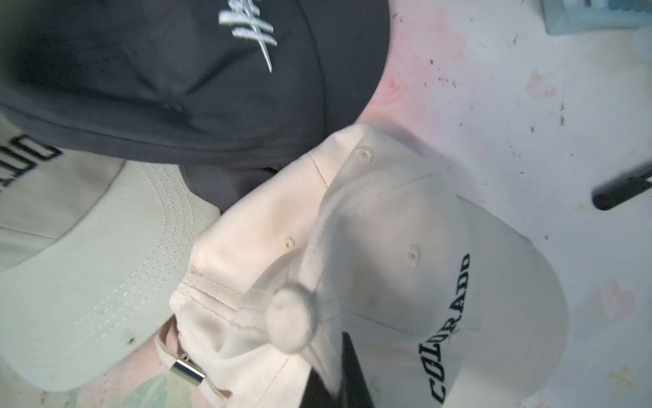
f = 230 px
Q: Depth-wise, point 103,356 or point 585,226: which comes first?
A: Point 103,356
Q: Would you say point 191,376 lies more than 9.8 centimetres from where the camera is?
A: Yes
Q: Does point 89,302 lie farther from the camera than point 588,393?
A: No
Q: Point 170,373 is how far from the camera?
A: Approximately 16.7 centimetres
